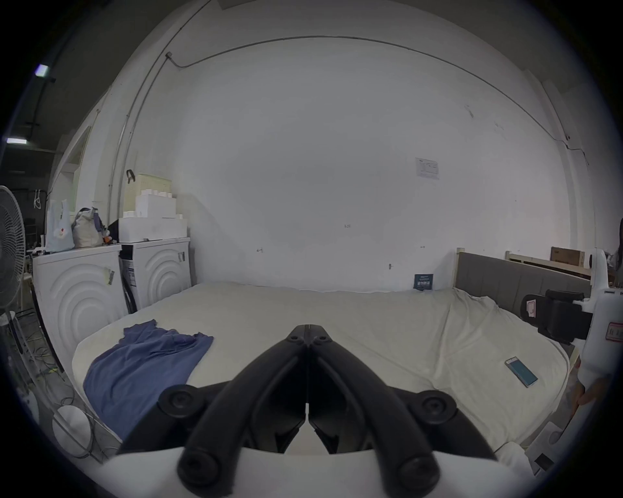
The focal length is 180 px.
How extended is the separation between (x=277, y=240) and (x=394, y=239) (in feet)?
2.868

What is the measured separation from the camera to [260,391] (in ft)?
0.171

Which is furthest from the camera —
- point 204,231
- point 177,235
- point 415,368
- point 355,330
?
point 204,231

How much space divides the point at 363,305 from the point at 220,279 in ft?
3.766

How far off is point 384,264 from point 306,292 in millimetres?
621

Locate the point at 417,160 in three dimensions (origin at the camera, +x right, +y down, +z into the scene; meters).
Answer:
(0.853, -0.727, 1.220)

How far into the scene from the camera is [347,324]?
772 mm

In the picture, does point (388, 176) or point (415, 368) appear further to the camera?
point (388, 176)

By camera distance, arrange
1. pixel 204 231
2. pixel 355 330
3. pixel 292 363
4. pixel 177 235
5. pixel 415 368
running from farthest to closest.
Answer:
1. pixel 204 231
2. pixel 177 235
3. pixel 355 330
4. pixel 415 368
5. pixel 292 363

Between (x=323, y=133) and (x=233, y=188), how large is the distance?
0.844 meters

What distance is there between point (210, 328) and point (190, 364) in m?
0.246

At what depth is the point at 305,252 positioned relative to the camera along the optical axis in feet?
4.402

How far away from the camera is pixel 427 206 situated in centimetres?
124.7

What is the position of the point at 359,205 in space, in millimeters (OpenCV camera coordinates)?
(345, -324, 1290)

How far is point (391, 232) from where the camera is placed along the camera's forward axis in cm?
128.8

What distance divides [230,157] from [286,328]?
138.5 cm

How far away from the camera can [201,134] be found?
1.318 meters

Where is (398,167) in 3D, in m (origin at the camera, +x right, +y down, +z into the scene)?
(0.670, -0.640, 1.240)

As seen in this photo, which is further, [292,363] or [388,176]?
[388,176]

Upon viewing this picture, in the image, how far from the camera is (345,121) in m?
1.233

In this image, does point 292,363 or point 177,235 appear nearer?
point 292,363

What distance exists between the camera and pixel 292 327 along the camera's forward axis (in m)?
0.735

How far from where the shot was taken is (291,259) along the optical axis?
1352 mm
